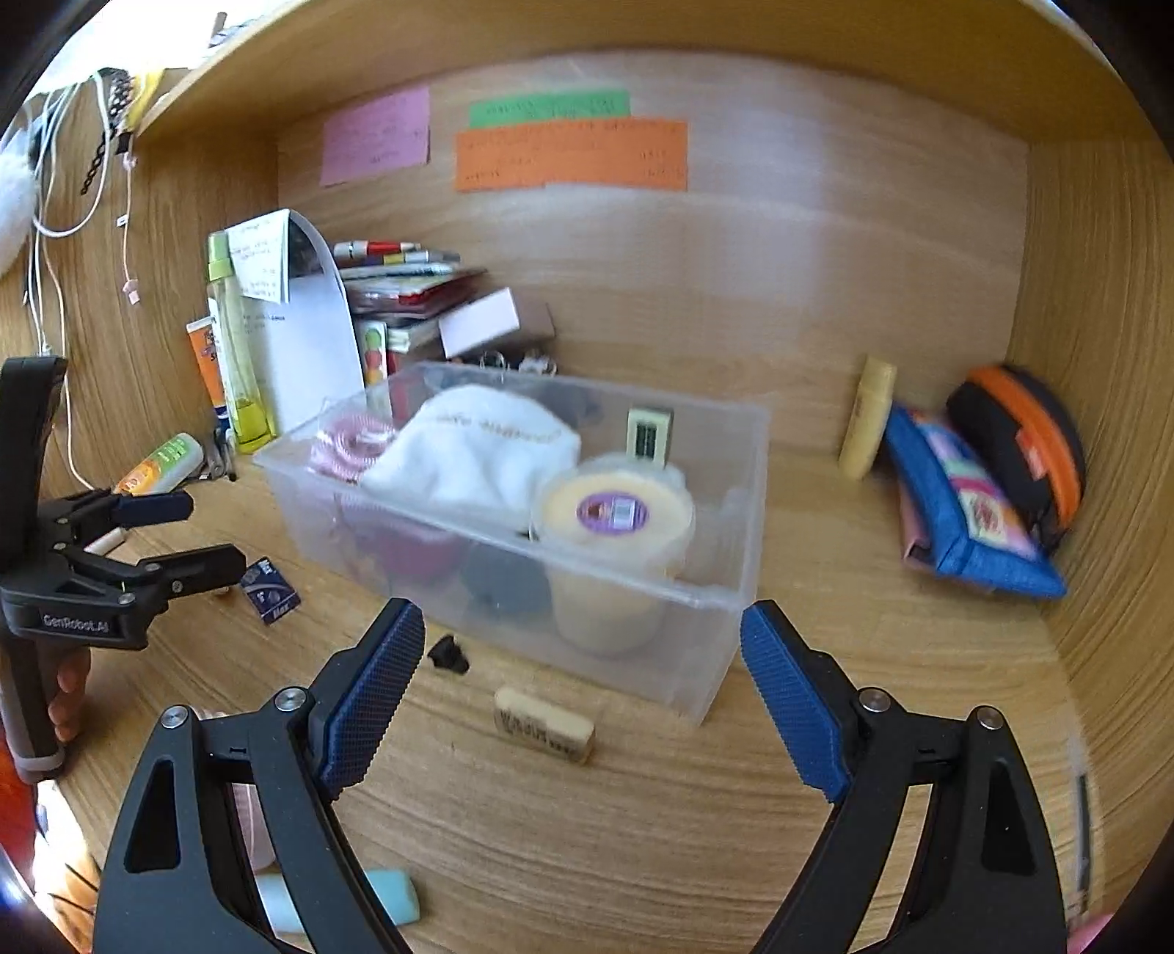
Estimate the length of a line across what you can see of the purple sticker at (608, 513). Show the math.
Real span ≈ 2.8 cm
Edge pixels: (577, 513), (648, 513)
Span in the image = 648 - 577 = 71 px
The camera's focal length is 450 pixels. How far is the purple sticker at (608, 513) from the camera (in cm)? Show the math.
Distance = focal length * real span / span in the image = 450 * 2.8 / 71 = 17.7 cm
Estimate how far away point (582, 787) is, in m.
0.142
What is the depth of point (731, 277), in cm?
32.0
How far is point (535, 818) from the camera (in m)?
0.130
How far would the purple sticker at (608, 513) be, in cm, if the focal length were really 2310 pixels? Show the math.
Distance = focal length * real span / span in the image = 2310 * 2.8 / 71 = 91.1 cm
